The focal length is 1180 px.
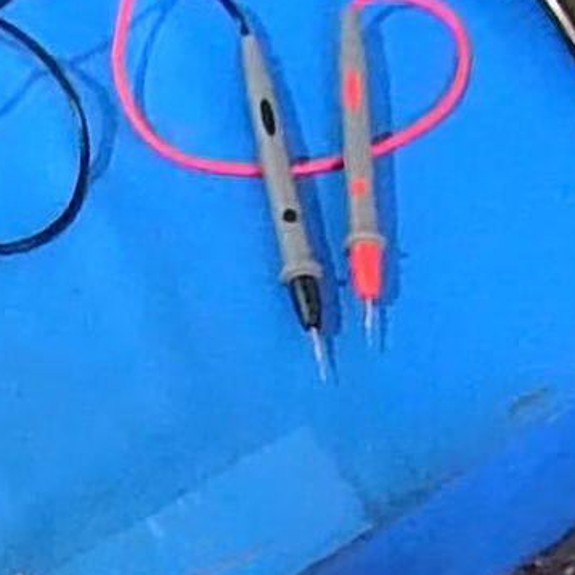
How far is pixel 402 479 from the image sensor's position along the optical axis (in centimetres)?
38.9

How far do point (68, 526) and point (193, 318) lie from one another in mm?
87

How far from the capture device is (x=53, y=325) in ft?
1.33

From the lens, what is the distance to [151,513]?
0.37m

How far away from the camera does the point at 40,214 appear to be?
42.7 cm

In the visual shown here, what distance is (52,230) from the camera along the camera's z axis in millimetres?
426

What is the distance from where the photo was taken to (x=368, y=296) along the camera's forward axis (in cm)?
41.9

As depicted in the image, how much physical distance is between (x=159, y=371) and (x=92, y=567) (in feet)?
0.24

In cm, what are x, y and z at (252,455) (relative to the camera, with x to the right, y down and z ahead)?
(-1.1, 5.5, 38.1)

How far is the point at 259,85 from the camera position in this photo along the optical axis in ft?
1.50

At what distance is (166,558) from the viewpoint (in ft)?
1.19

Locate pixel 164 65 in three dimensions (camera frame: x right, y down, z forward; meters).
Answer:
(-0.049, -0.087, 0.474)

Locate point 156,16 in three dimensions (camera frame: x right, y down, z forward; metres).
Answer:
(-0.053, -0.108, 0.483)

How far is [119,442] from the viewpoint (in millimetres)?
382
